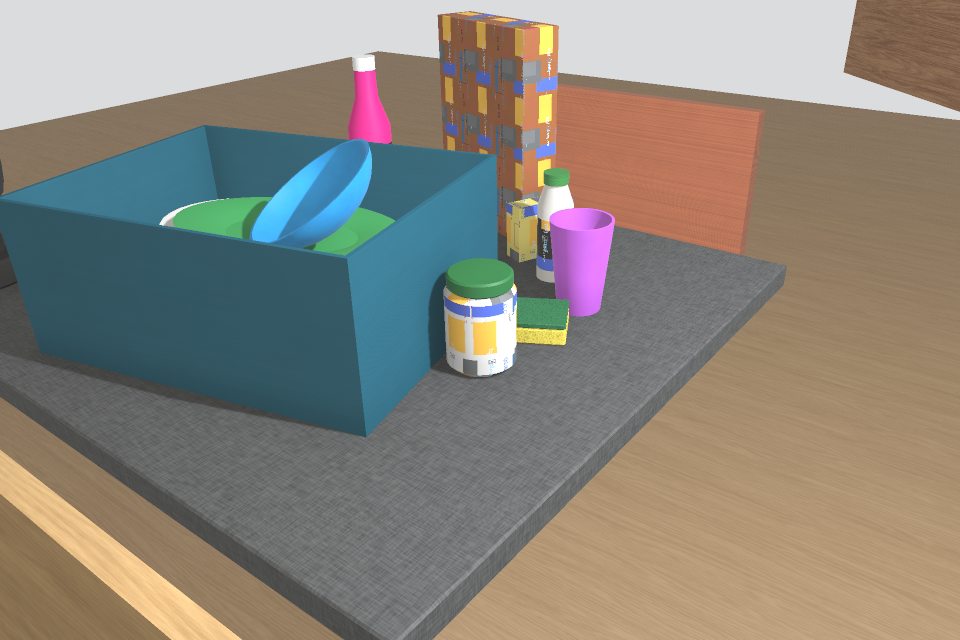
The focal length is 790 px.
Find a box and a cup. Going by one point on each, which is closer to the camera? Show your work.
Box: at (501, 97), depth ≈ 101.8 cm
Cup: at (581, 256), depth ≈ 84.5 cm
Comparison: 84.5 < 101.8
Closer: cup
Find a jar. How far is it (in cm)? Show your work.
Pixel: (480, 317)
Opposite edges: (480, 258), (480, 376)
Apparent size = 376 - 258 = 118 px
Actual size ≈ 11.4 cm
Depth = focal length × actual size / apparent size = 790 × 11.4 / 118 = 76.3 cm
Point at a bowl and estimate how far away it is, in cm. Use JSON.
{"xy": [315, 196], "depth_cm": 82.3}
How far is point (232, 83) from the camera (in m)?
5.792
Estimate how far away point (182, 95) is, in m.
5.459
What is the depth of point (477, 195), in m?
0.828
